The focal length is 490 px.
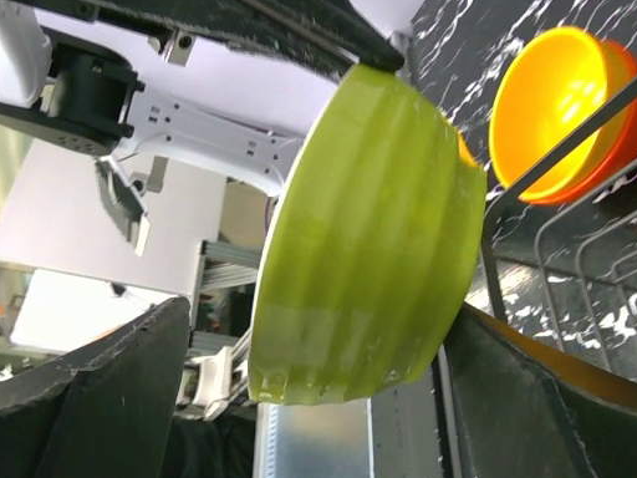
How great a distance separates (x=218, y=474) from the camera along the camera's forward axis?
1.103 m

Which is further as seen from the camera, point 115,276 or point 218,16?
point 115,276

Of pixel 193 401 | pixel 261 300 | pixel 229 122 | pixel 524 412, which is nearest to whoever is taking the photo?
pixel 524 412

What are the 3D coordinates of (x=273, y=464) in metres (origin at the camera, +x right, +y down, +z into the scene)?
(-0.078, 0.388, 0.832)

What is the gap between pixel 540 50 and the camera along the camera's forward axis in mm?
336

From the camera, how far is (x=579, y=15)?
41.2 centimetres

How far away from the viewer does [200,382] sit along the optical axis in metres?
1.206

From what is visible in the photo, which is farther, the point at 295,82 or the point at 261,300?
the point at 295,82

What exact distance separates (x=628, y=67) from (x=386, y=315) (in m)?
0.259

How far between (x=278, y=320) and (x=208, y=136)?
1.396 feet

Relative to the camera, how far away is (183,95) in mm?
914

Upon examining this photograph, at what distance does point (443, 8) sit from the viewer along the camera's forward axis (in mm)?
644

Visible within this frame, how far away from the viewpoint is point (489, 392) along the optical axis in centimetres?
10.6

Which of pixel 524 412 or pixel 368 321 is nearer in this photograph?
pixel 524 412

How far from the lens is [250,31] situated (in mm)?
138

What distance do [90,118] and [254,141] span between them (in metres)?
0.163

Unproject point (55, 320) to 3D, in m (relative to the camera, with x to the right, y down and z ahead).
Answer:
(-1.680, 0.520, 3.085)

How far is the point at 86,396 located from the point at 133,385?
0.021 metres

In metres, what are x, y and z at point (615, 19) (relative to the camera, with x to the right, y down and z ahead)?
(0.231, -0.171, 0.376)

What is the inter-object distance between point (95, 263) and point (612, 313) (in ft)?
7.819

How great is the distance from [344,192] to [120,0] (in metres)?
0.085

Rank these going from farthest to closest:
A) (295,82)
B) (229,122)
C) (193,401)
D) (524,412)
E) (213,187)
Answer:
1. (213,187)
2. (193,401)
3. (295,82)
4. (229,122)
5. (524,412)

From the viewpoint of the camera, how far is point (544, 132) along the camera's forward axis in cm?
36.1
